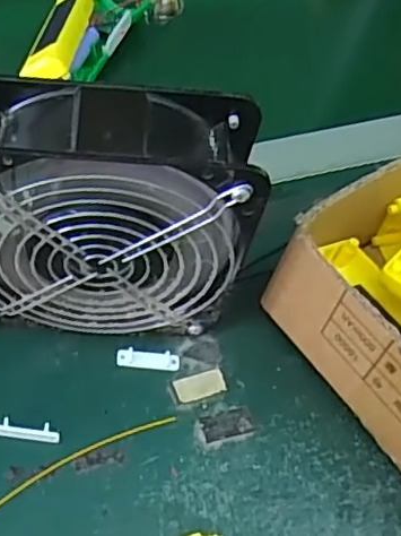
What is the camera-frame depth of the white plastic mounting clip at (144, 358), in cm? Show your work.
Opposite edges: (116, 356), (180, 362)
Actual size parallel to the image plane ≈ 3.8 cm
Size in pixels = sqrt((180 - 116)^2 + (362 - 356)^2) = 64 px
Focal length ≈ 670 px
Distance = focal length * actual size / size in pixels = 670 * 3.8 / 64 = 39.8 cm
